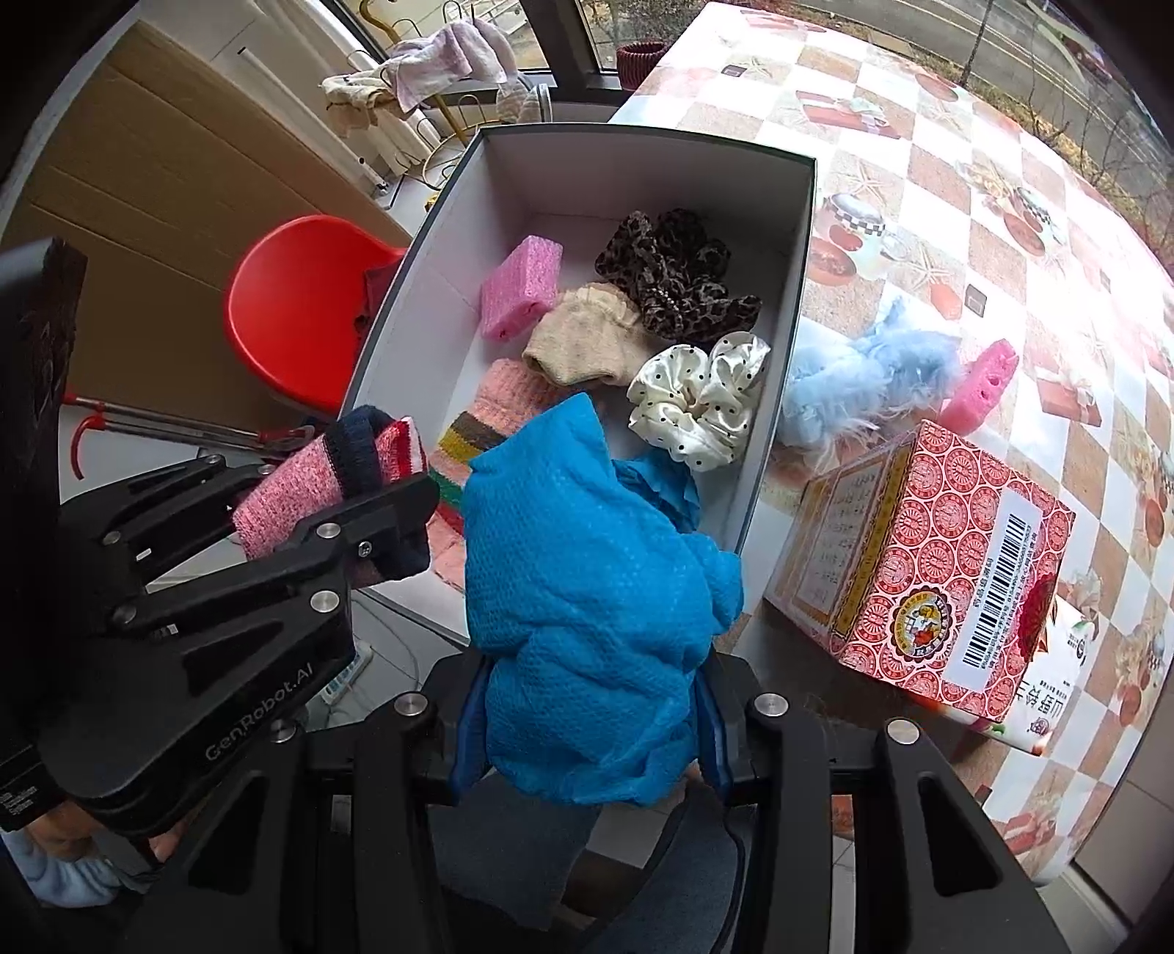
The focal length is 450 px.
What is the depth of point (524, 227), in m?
0.300
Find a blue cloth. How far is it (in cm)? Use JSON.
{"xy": [596, 607], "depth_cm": 6.7}
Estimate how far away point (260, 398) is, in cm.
71.7
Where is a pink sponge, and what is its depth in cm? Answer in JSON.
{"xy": [519, 293], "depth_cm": 23.2}
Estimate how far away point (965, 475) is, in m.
0.101
